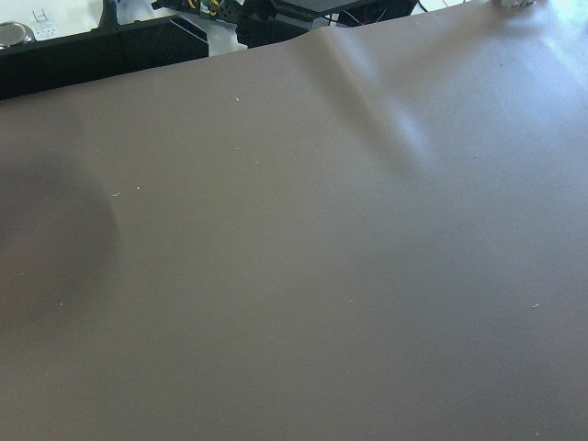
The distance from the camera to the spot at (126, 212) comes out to 17 inches.
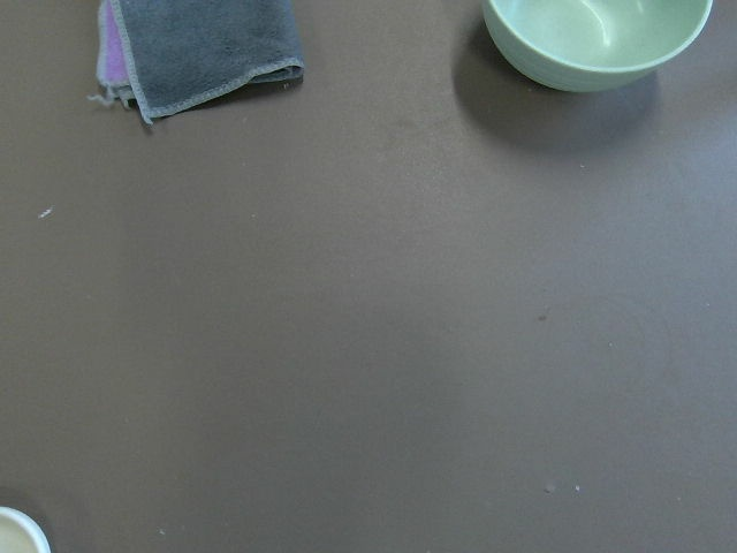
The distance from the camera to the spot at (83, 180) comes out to 13 inches.
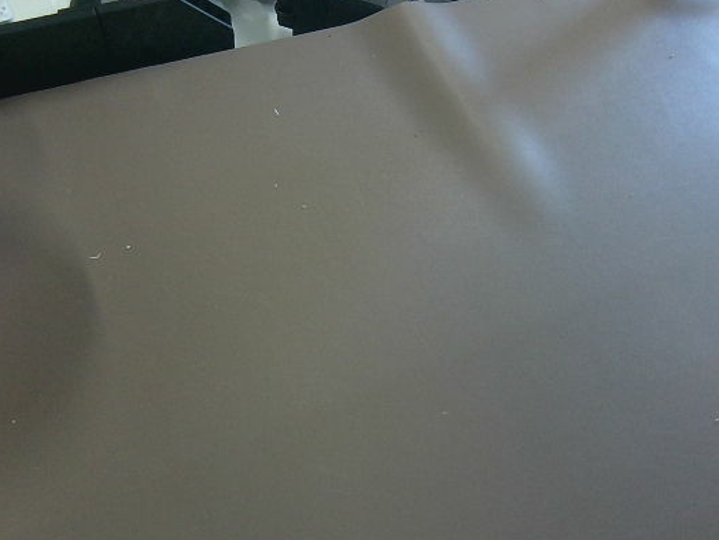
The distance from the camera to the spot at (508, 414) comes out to 17 inches.
